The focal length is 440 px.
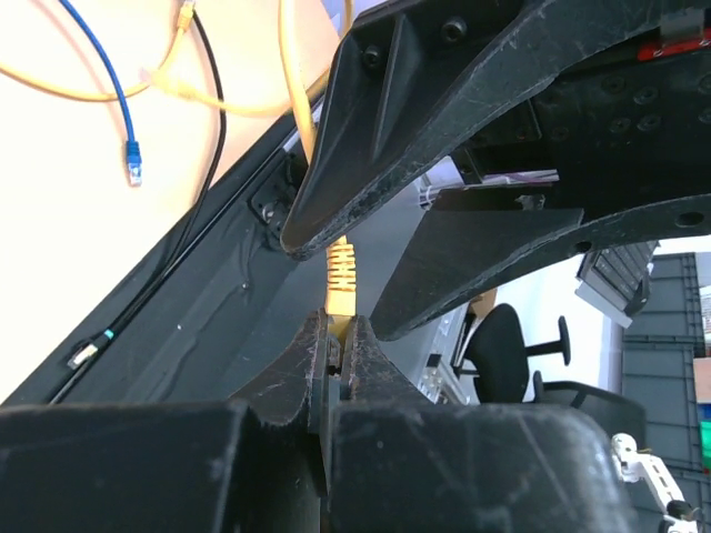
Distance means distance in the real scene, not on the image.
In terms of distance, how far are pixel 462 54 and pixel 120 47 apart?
440 millimetres

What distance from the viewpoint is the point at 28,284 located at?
357mm

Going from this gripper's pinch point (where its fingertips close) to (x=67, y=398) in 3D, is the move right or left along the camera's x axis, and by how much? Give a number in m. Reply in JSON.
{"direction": "left", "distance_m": 0.247}

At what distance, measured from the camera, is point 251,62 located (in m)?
0.570

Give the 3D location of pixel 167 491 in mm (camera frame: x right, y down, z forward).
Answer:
(-13, 15, 30)

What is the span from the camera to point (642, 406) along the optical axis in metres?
1.932

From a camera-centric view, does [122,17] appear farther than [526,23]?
Yes

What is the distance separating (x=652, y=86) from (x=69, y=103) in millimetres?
450

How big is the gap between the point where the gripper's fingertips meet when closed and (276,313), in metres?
0.433

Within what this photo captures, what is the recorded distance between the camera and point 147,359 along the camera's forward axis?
430 millimetres

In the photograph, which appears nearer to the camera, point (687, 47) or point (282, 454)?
point (282, 454)

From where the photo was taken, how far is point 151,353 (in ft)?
1.427

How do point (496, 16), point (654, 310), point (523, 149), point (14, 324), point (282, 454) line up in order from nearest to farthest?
point (282, 454) → point (496, 16) → point (523, 149) → point (14, 324) → point (654, 310)

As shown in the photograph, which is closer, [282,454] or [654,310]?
[282,454]

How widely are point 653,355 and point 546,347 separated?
1.777 ft

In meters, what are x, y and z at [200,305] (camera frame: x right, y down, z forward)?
(-0.176, 0.037, 0.482)

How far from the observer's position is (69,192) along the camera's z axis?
1.269 ft

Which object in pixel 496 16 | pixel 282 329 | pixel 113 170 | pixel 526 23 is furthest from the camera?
pixel 282 329

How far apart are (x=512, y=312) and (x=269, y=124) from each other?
1.826m

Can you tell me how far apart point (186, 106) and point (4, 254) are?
0.241m

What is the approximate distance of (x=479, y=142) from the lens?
0.542ft

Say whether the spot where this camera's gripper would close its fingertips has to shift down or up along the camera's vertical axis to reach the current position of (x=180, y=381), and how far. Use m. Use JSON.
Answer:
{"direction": "down", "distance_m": 0.098}

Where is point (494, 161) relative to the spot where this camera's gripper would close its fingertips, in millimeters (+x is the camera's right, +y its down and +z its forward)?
(60, -61, 23)

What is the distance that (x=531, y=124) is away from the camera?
0.495 ft

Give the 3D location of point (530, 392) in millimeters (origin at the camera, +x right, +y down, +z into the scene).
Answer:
(853, 594, 2147)

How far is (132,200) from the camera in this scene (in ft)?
1.417

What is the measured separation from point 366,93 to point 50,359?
37.0 cm
